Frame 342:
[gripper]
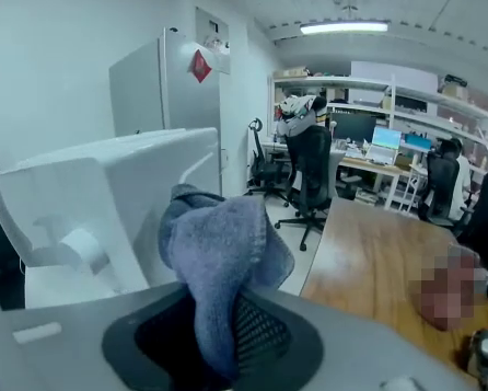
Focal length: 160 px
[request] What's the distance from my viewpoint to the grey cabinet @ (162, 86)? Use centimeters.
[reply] Around 63.4 centimeters.
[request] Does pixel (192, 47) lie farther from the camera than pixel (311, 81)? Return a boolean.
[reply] False
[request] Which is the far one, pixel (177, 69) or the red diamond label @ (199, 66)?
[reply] The red diamond label @ (199, 66).
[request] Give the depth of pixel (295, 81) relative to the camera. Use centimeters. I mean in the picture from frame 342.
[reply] Around 253.4 centimeters.
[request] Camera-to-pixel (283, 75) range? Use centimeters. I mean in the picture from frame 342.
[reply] Around 250.1 centimeters.
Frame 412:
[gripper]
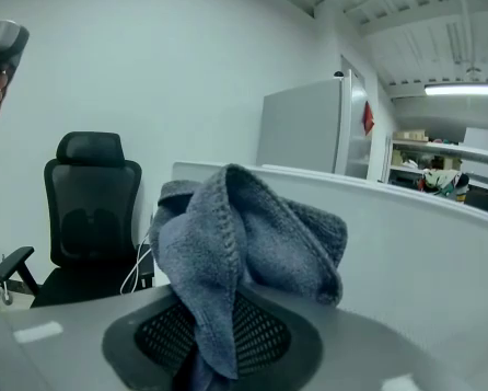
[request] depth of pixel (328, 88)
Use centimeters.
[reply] Around 68.0 centimeters.
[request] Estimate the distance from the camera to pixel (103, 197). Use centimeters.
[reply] Around 65.4 centimeters.
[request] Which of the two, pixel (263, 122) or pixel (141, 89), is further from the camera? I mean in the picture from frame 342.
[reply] Pixel (263, 122).
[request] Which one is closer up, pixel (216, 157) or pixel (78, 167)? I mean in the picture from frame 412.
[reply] Pixel (78, 167).
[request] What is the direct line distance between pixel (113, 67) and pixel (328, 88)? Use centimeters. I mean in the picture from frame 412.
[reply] Around 114.2 centimeters.
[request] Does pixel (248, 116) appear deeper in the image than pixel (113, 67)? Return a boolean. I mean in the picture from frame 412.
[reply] True
